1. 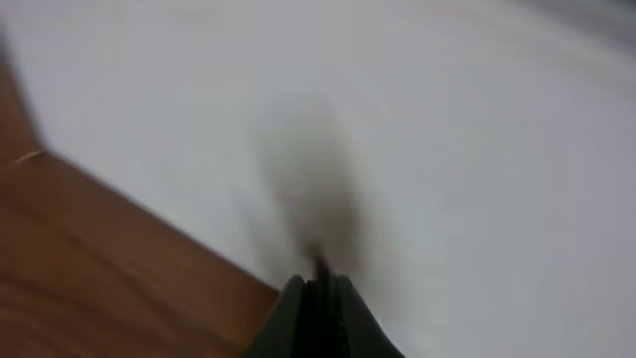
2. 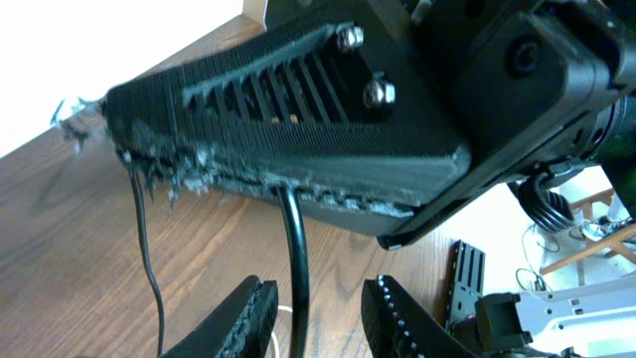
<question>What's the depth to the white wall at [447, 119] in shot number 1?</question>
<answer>7.7 in</answer>
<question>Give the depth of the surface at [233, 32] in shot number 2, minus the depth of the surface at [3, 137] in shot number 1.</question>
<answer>18.1 in</answer>
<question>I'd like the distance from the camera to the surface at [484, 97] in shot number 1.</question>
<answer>7.1 in</answer>
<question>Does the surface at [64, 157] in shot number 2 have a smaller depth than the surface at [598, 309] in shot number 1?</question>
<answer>Nope</answer>
